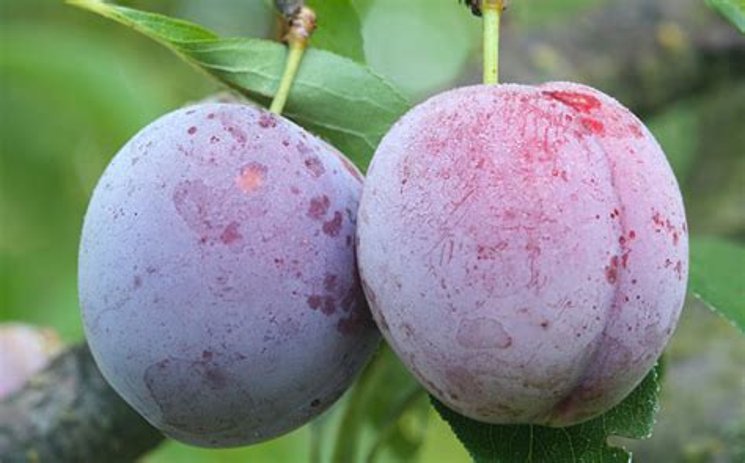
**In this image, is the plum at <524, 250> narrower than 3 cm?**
No

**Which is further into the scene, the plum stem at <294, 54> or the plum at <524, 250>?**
The plum stem

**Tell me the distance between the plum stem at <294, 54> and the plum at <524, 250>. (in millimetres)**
67 mm

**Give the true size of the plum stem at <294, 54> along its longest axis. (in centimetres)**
1.8 cm

